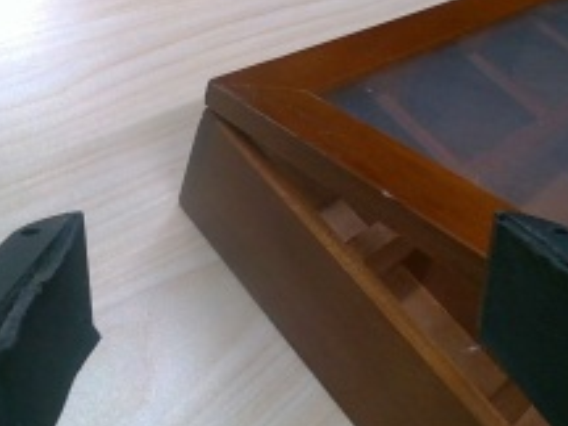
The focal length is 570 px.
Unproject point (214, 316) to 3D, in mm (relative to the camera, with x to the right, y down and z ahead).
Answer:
(-25, 37, 202)

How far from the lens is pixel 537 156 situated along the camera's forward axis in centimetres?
20.7

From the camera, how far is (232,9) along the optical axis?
313 millimetres

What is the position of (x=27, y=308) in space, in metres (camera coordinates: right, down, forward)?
(-0.032, 0.012, 0.068)

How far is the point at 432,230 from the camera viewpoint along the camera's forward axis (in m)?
0.147

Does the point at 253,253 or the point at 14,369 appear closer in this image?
the point at 14,369

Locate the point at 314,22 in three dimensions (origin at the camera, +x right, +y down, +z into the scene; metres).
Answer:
(0.016, -0.109, 0.330)

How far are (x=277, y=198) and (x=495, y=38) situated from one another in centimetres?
14.5

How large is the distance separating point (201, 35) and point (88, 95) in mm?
76

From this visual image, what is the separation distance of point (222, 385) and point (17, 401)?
0.126 meters

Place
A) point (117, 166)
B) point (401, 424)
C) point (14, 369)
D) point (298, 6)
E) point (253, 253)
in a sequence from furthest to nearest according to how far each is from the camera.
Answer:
point (298, 6) → point (117, 166) → point (253, 253) → point (401, 424) → point (14, 369)

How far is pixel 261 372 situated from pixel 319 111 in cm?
9.0

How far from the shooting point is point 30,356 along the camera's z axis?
0.227 feet

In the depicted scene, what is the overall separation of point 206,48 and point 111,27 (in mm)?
48

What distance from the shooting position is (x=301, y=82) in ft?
0.654

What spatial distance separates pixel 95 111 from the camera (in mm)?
239

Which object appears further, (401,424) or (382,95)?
(382,95)

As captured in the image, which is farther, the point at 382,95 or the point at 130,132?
the point at 130,132

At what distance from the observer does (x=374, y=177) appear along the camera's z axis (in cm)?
16.4

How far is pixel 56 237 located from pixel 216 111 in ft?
0.393

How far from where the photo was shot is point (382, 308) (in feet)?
0.560

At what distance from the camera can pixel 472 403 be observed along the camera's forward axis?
0.158 meters

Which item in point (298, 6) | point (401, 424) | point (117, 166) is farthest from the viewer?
point (298, 6)
